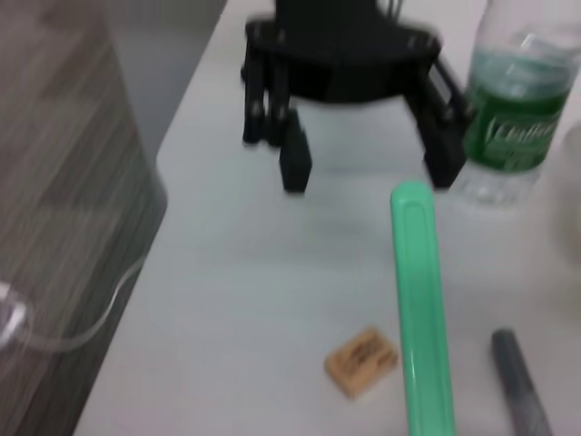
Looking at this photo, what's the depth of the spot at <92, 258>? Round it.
~124 cm.
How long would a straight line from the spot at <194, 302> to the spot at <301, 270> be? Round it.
~7 cm.
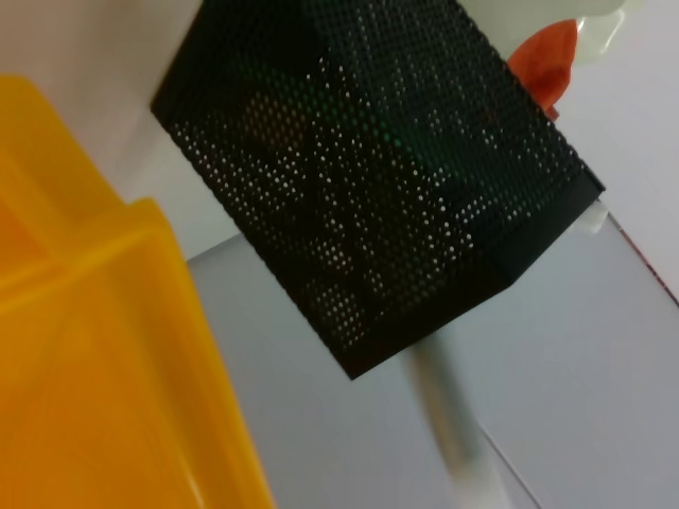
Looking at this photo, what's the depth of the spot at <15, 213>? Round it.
~9 cm.
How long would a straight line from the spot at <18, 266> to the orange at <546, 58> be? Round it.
~31 cm.
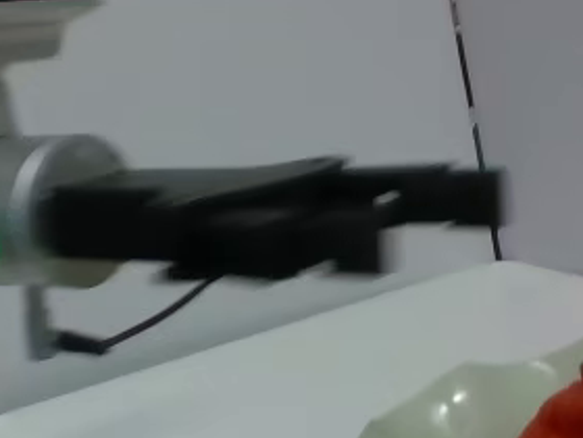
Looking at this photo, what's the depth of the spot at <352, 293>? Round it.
~96 cm.
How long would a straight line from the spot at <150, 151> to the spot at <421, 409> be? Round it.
~39 cm.
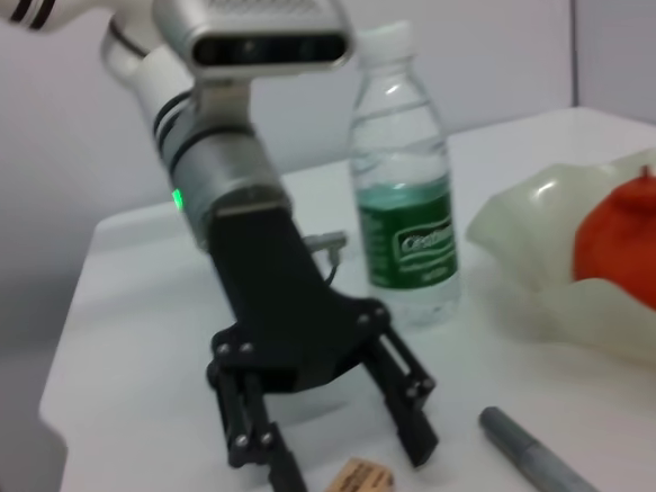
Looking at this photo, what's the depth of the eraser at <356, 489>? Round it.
~29 cm.
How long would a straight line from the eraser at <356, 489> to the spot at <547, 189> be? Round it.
~27 cm.
